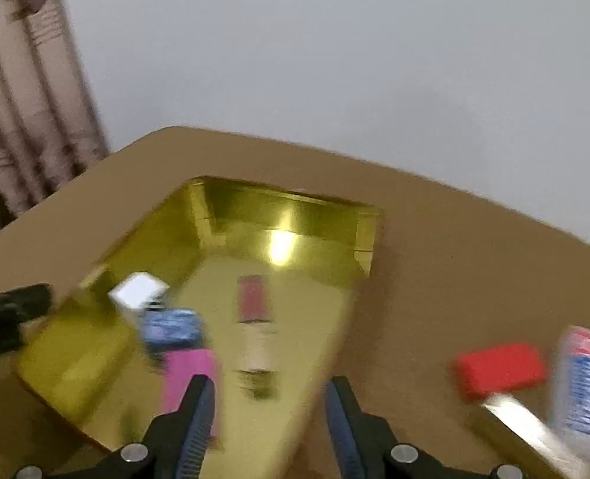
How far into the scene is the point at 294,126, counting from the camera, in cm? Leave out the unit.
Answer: 53.2
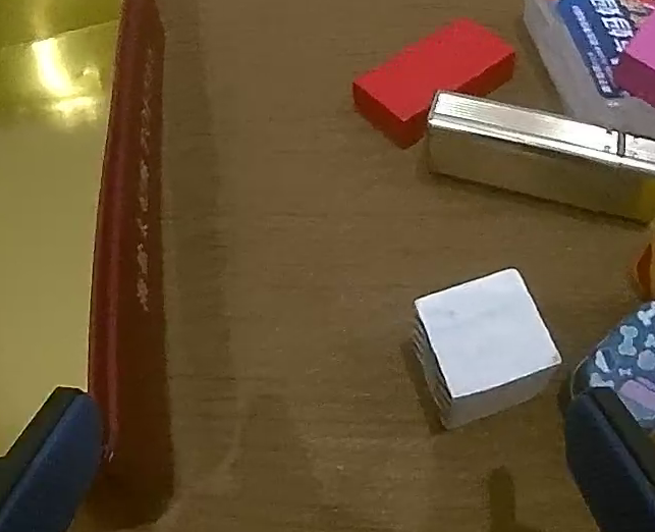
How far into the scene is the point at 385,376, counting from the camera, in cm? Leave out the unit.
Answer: 18.9
